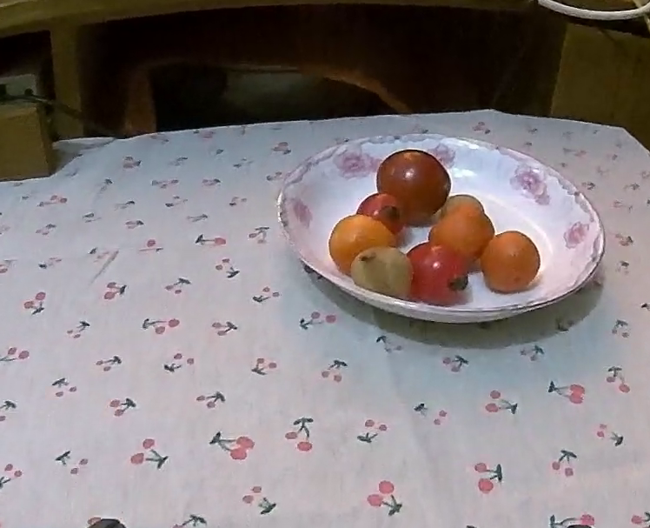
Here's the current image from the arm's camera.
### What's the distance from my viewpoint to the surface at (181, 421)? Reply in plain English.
The distance between the lens and the surface at (181, 421) is 10.6 inches.

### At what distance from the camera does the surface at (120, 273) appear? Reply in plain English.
The distance between the lens and the surface at (120, 273) is 14.0 inches.

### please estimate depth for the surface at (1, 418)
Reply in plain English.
The distance from the camera to the surface at (1, 418) is 10.4 inches.

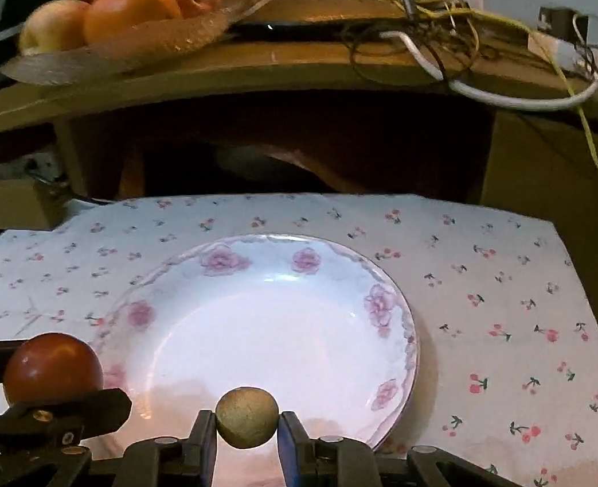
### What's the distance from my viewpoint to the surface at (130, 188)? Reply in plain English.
The distance between the lens and the surface at (130, 188) is 17.2 inches.

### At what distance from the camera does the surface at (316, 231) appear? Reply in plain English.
The distance between the lens and the surface at (316, 231) is 13.5 inches.

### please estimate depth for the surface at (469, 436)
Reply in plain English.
The distance from the camera to the surface at (469, 436) is 7.7 inches.

